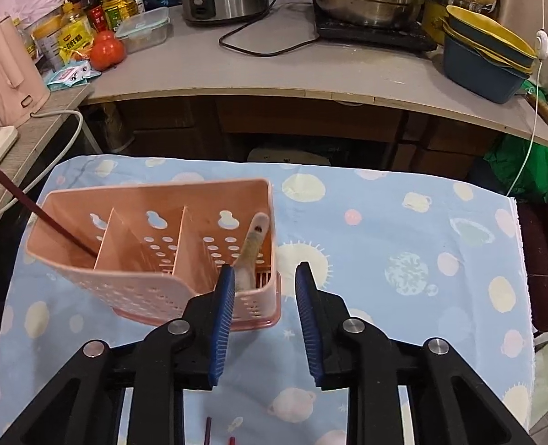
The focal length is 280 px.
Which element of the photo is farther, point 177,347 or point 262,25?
point 262,25

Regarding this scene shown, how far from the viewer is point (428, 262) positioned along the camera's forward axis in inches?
11.23

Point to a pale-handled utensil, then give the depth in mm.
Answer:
(251, 248), 206 mm

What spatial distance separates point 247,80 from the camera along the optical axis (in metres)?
0.442

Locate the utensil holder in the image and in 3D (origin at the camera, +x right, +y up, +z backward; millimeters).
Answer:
(153, 257), at (-116, -36, -255)

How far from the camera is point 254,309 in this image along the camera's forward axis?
217mm

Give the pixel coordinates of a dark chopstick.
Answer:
(15, 189)

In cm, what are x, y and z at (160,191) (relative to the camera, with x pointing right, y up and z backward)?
(-7.7, 2.1, -18.1)

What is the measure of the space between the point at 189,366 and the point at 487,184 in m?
0.865

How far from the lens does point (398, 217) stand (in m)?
0.319

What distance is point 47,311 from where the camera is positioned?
0.268m

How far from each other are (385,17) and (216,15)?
1.347ft

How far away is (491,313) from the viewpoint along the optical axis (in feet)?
0.797

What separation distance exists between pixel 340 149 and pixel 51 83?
2.902 feet

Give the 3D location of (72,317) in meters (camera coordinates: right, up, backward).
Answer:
(-0.242, -0.120, -0.267)

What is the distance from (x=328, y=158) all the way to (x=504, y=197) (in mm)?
671

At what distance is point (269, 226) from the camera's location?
0.615ft

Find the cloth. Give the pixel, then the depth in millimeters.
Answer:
[377, 244], 302 millimeters

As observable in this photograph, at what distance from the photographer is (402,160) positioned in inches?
27.39

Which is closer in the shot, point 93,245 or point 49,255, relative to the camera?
point 49,255

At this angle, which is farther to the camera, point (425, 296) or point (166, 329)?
point (425, 296)
